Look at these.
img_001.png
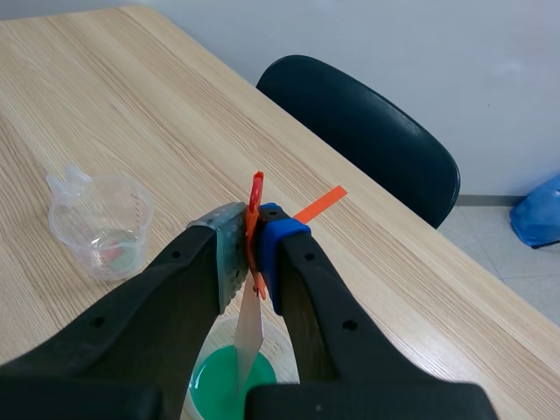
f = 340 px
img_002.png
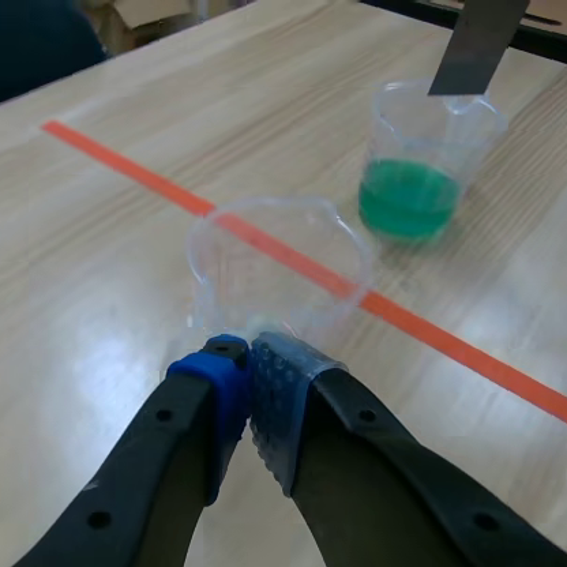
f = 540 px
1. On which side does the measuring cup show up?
right
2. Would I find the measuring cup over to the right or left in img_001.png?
left
